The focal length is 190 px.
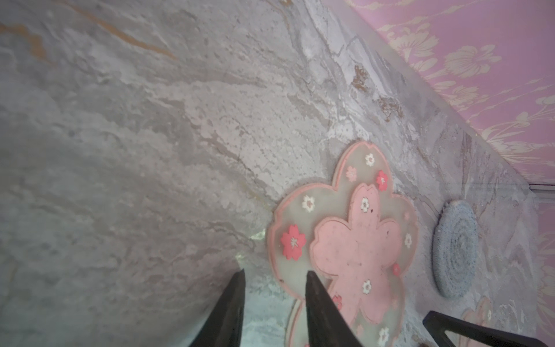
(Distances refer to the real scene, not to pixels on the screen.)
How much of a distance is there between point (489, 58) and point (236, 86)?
256 millimetres

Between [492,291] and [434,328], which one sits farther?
[492,291]

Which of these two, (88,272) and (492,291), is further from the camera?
(492,291)

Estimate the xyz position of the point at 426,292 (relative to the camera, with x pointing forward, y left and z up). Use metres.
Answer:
(0.195, -0.152, -0.115)

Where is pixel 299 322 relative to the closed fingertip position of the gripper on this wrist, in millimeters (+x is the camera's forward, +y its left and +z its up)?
(21, -15, -33)

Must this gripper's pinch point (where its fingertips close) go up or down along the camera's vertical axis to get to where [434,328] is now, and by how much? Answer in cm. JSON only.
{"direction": "down", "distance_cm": 7.8}

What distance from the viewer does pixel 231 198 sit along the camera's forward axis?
97mm

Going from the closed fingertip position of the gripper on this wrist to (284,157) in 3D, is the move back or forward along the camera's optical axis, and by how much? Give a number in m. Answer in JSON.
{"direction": "forward", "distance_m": 0.020}

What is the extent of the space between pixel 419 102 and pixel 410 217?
107mm

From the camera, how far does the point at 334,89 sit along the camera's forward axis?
135 millimetres

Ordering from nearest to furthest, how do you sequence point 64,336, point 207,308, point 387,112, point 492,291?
point 64,336 → point 207,308 → point 387,112 → point 492,291

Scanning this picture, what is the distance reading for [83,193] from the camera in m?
0.070

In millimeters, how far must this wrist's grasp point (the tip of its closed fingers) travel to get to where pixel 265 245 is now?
18

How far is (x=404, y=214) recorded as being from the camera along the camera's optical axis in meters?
0.177

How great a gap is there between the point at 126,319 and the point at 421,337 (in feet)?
0.816

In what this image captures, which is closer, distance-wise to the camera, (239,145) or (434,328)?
(239,145)

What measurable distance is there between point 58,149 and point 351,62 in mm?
168

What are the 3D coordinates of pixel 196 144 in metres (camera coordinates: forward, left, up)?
(0.090, 0.036, 0.011)

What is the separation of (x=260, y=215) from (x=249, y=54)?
0.081 metres

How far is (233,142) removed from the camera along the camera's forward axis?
0.099m

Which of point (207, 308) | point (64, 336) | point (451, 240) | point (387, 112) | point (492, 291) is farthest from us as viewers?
point (492, 291)

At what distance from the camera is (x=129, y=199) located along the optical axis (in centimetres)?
7.7

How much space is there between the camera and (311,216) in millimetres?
122

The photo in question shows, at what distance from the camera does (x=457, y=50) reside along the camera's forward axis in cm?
19.0

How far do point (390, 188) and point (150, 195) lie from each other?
17.2 centimetres

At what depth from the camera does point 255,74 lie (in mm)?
105

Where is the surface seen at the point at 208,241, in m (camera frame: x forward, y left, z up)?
(0.092, 0.031, -0.031)
